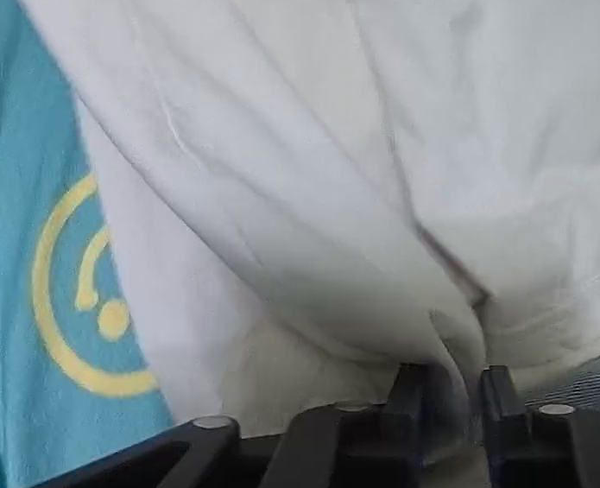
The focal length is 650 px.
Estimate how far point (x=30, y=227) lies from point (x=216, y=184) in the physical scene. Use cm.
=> 9.2 centimetres
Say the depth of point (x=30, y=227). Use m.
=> 0.247 metres
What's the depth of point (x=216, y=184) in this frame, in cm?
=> 21.0 centimetres
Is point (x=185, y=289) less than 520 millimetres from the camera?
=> yes
